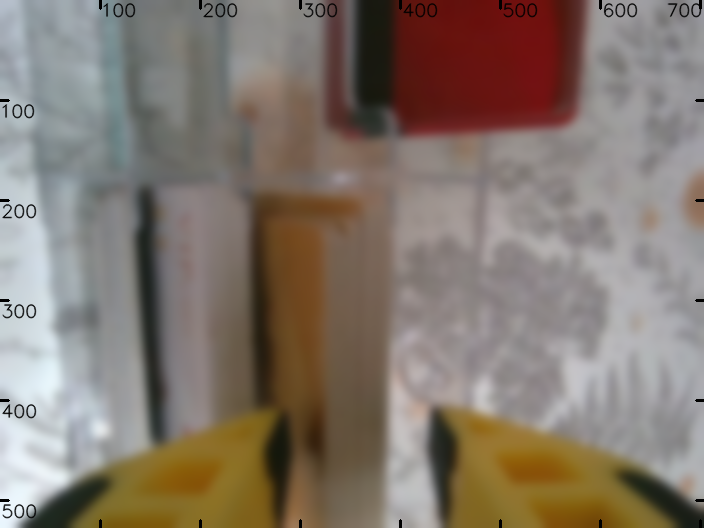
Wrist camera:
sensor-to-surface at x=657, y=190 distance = 26.2 centimetres.
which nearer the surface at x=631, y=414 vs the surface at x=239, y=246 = The surface at x=239, y=246.
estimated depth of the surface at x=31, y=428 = 15.2 centimetres.
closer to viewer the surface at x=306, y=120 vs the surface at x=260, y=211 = The surface at x=260, y=211.
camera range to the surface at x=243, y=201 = 9.8 centimetres.
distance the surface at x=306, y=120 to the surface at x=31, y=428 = 15.3 centimetres.
